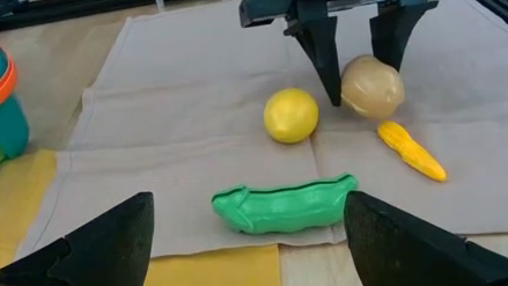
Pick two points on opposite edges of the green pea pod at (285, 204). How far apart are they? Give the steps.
Physical span ≈ 2.9 cm
Edge pixels: (283, 188), (289, 233)
Span in the image = √((289 − 283)² + (233 − 188)²) = 45 px
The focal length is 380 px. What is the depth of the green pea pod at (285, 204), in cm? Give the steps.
Distance = focal length × physical span ÷ span in the image = 380 × 2.9 ÷ 45 = 24.5 cm
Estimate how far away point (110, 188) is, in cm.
31.3
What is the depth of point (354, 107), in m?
0.31
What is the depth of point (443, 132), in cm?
29.3
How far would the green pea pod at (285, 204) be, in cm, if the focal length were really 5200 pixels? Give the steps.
Distance = focal length × physical span ÷ span in the image = 5200 × 2.9 ÷ 45 = 335.1 cm
